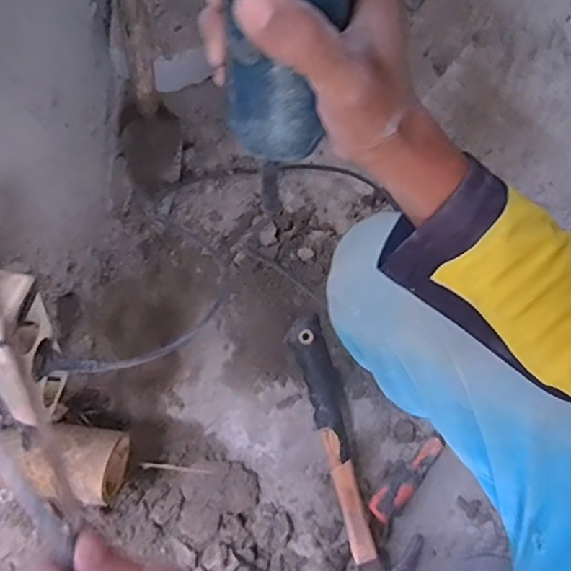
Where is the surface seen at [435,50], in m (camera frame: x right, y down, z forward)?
(0.218, -0.343, 0.787)

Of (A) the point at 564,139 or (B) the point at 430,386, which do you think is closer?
(B) the point at 430,386

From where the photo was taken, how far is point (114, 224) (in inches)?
31.49

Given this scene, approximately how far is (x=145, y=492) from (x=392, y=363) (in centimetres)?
47.4

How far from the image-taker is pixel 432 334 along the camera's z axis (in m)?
0.38

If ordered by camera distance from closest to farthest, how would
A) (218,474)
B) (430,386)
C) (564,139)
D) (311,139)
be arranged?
1. (311,139)
2. (430,386)
3. (564,139)
4. (218,474)

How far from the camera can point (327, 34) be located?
21.3 cm

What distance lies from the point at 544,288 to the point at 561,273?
13 millimetres

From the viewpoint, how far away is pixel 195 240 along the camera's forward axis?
0.79 metres

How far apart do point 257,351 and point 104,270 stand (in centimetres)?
22.8

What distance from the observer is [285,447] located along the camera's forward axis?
76.0 centimetres

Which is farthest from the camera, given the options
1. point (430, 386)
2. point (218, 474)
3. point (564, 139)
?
point (218, 474)

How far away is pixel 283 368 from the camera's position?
0.76 meters

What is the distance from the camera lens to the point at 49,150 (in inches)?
26.50

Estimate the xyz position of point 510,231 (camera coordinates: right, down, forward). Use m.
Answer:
(0.121, -0.029, 0.298)

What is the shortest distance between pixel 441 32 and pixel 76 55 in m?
0.50

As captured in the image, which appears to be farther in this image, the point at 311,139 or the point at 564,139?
the point at 564,139

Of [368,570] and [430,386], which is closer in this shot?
[430,386]

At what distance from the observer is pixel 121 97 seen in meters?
0.81

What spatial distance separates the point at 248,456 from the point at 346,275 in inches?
16.80

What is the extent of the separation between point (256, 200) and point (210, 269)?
111 mm

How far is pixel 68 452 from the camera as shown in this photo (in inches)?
25.77

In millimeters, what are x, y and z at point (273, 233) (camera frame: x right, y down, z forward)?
(-15, -70, 752)
